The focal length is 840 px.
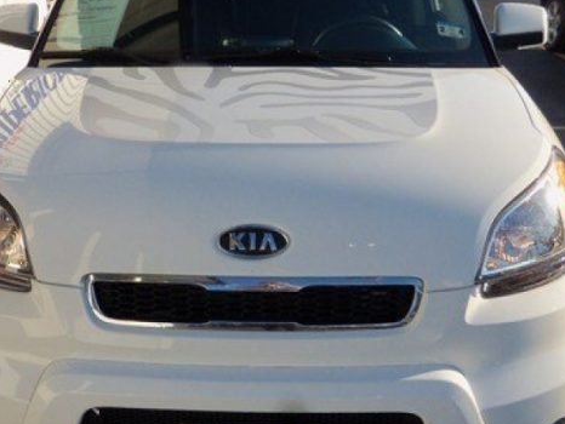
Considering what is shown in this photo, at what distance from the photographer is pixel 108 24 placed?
3.23 m

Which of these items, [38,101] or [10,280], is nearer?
[10,280]

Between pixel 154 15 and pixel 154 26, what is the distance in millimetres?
66

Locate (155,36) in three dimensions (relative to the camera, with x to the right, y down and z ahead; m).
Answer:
(-0.48, -0.66, 3.15)

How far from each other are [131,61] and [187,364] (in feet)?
4.71

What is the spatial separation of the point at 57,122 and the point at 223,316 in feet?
2.80

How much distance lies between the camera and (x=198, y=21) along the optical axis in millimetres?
3232

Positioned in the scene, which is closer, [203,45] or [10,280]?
[10,280]

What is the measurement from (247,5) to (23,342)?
1.78 m

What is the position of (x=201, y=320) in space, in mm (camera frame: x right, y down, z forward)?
(-196, 263, 2027)

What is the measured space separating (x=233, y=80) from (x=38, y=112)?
656 millimetres

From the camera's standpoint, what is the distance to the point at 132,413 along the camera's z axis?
2002mm

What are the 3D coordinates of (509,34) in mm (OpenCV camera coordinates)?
(987, -773, 3671)

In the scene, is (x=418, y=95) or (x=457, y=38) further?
(x=457, y=38)

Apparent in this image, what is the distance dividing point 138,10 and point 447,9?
3.99ft

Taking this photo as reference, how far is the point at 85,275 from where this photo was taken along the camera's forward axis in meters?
2.01

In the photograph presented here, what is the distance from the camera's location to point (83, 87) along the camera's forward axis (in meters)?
2.77

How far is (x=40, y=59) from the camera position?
10.3 feet

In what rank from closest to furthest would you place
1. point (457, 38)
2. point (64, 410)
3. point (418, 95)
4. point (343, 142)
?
point (64, 410) → point (343, 142) → point (418, 95) → point (457, 38)

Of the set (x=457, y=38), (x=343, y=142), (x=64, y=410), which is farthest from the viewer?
(x=457, y=38)

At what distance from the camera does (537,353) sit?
2.09 meters

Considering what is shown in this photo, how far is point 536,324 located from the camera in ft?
6.87

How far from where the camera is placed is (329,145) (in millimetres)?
2268
